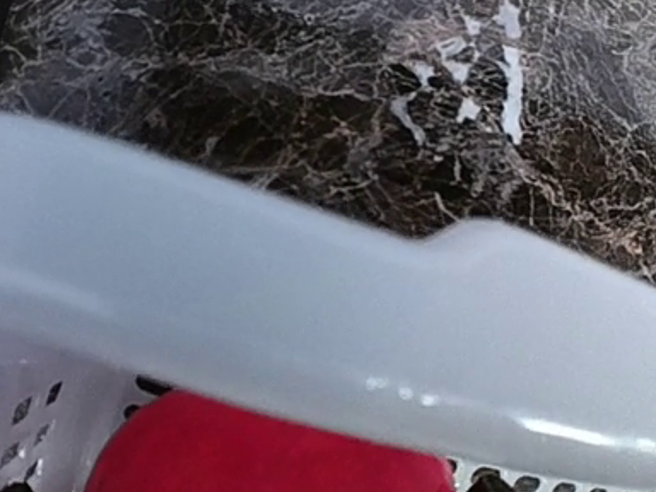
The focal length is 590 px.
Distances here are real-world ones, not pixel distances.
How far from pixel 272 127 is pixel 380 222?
1.41 inches

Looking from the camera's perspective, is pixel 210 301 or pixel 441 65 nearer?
pixel 210 301

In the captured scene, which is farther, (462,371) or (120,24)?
(120,24)

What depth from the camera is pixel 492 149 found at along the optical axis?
151mm

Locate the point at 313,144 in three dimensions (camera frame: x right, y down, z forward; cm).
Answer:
(-0.3, -2.5, 14.1)

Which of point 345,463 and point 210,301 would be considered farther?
point 345,463

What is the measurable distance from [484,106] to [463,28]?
0.02m

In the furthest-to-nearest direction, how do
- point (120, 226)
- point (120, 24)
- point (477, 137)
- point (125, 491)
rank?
point (477, 137)
point (120, 24)
point (125, 491)
point (120, 226)

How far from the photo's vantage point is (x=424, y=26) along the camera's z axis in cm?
14.3

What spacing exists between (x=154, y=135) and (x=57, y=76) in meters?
0.03

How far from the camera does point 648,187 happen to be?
6.48 inches

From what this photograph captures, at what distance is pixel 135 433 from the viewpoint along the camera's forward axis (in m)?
0.08

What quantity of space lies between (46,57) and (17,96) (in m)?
0.01

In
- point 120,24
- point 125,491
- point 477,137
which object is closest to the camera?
point 125,491

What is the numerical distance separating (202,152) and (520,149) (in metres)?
0.08

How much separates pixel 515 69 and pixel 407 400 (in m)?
0.13

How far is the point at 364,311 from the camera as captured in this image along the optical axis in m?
0.04

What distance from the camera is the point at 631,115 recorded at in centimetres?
16.0

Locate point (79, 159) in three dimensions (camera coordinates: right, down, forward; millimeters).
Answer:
(-15, -5, 32)

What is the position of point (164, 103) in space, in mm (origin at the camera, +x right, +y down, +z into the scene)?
(-38, -34, 132)

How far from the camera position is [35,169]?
0.102 ft

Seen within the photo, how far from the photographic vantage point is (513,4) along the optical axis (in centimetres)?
14.8

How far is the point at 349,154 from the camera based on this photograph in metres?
0.14
